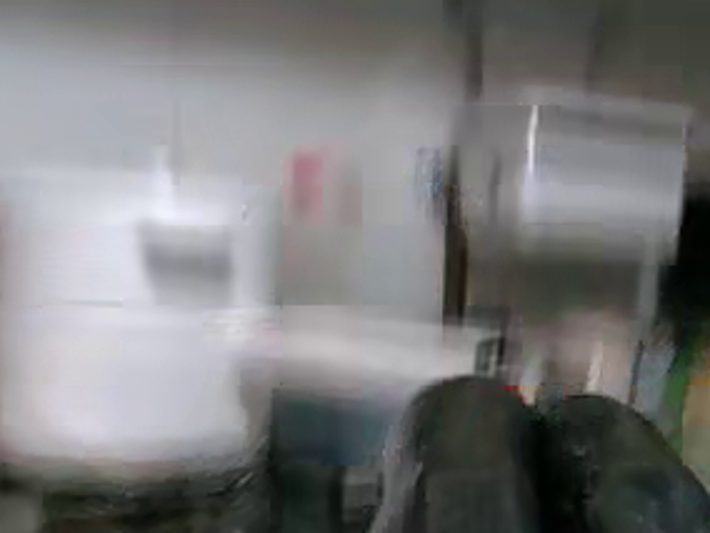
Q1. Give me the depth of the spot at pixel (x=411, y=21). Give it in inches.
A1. Its depth is about 38.7 inches.

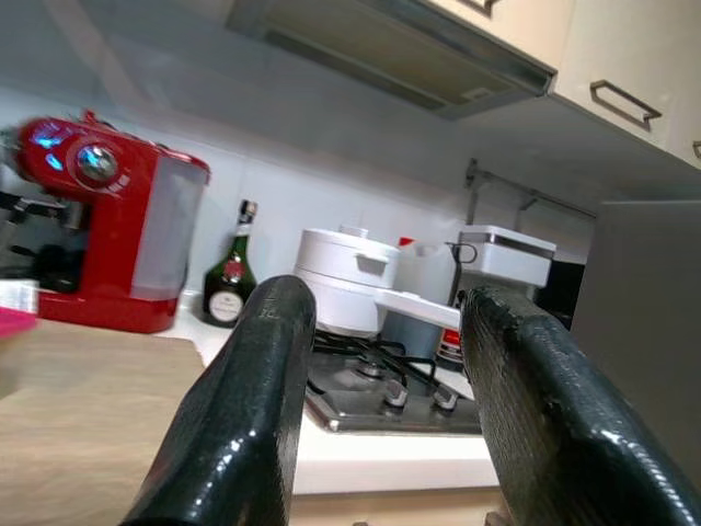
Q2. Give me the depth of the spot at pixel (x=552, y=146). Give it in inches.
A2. Its depth is about 43.6 inches.

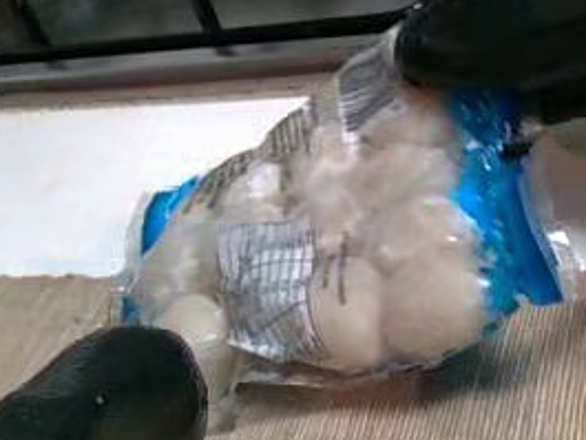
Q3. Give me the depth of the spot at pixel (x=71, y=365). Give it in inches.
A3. Its depth is about 3.3 inches.

